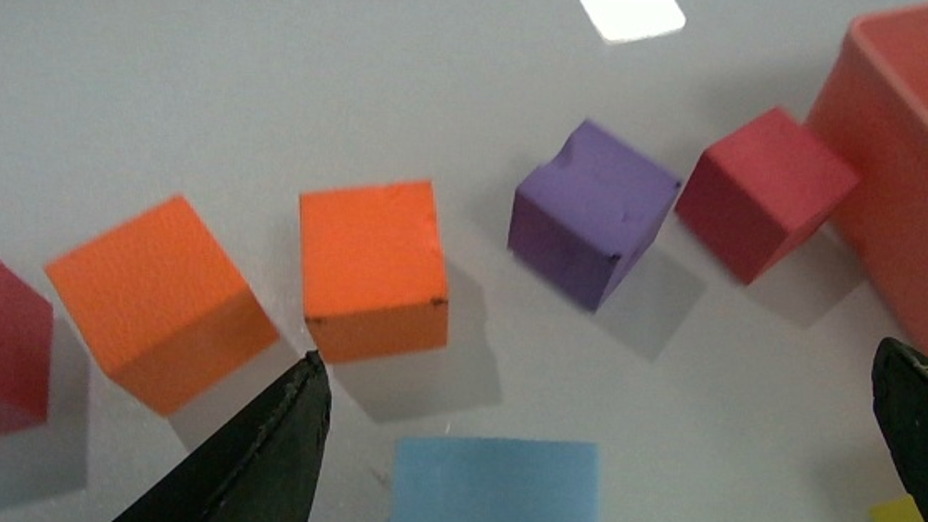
From this photo, how wide is the orange block at (375, 271)? Measure in inches.

2.3 inches.

